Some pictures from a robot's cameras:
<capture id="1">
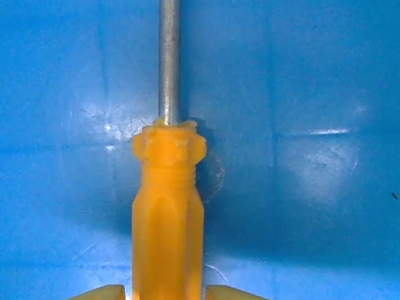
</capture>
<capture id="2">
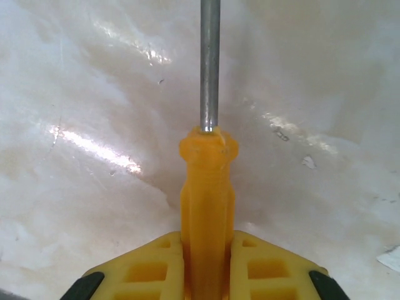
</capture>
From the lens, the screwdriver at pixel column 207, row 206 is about 70 mm away.
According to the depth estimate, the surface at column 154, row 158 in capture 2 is 101 mm from the camera.
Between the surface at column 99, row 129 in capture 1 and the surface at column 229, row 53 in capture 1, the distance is 38 mm.
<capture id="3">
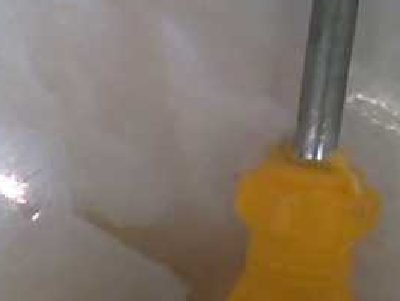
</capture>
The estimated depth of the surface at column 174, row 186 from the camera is 82 mm.
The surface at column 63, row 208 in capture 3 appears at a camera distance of 82 mm.
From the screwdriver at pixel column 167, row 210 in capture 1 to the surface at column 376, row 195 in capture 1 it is 52 mm.
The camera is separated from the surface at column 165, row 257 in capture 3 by 84 mm.
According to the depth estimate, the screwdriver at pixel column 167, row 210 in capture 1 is 86 mm from the camera.
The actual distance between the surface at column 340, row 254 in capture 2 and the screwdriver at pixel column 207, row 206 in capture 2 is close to 81 mm.
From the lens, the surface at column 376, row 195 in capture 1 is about 102 mm away.
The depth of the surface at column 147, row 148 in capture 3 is 81 mm.
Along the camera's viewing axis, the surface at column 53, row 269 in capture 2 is 116 mm out.
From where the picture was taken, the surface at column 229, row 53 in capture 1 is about 99 mm away.
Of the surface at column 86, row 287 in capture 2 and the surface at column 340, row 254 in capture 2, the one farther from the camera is the surface at column 340, row 254 in capture 2.
